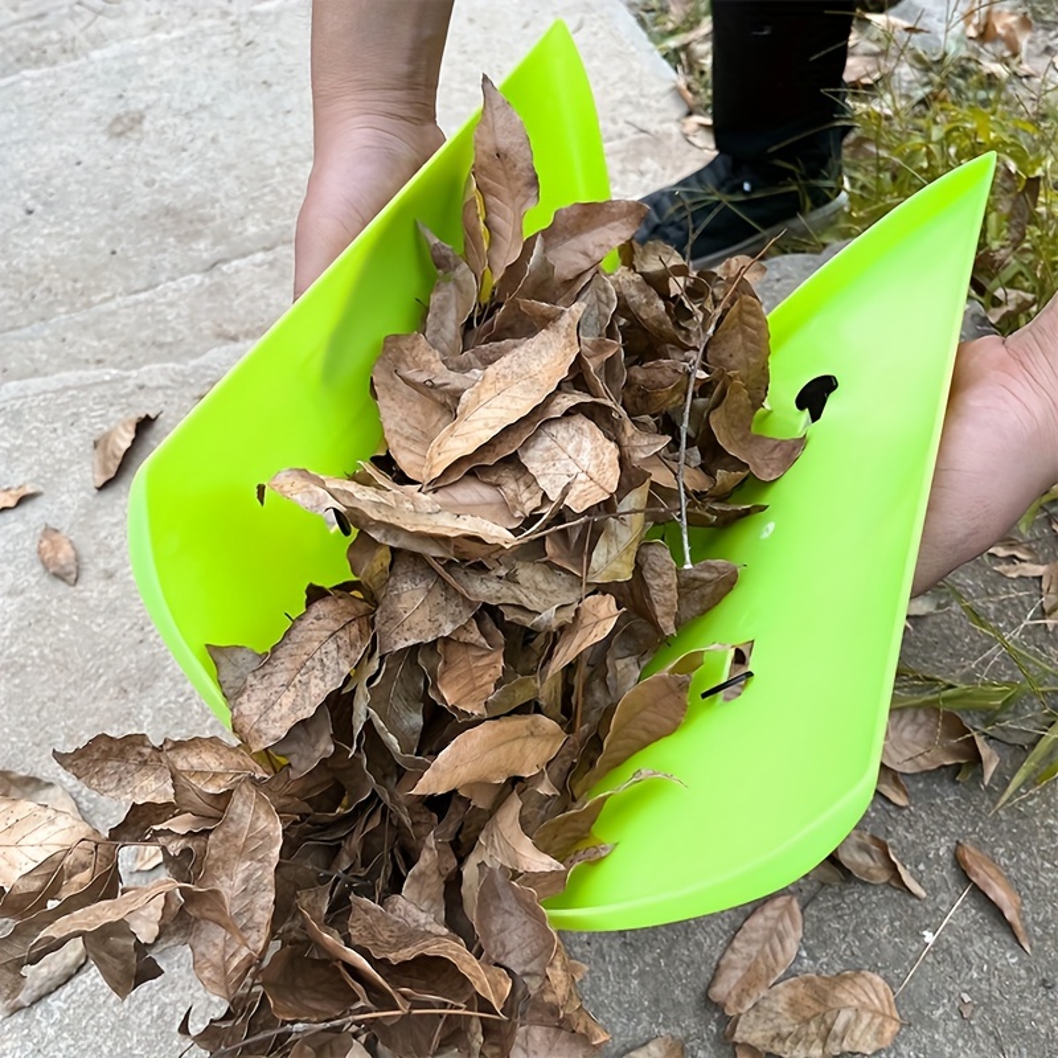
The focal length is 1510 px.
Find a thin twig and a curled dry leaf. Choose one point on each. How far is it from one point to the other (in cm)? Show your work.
Thin twig: at (692, 398), depth ≈ 82.8 cm
Curled dry leaf: at (238, 888), depth ≈ 67.3 cm
Offset in the image plane ≈ 31.9 cm
Depth offset = 82.8 - 67.3 = 15.5 cm
Total distance = sqrt(offset in the image plane^2 + depth offset^2) = sqrt(31.9^2 + 15.5^2) = 35.5 cm
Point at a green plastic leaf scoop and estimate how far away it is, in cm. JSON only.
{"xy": [790, 546], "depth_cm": 77.8}
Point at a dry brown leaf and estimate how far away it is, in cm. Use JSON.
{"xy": [390, 513], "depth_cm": 72.7}
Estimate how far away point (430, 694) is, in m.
0.75
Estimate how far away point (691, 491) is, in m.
0.81
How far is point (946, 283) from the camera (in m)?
0.77
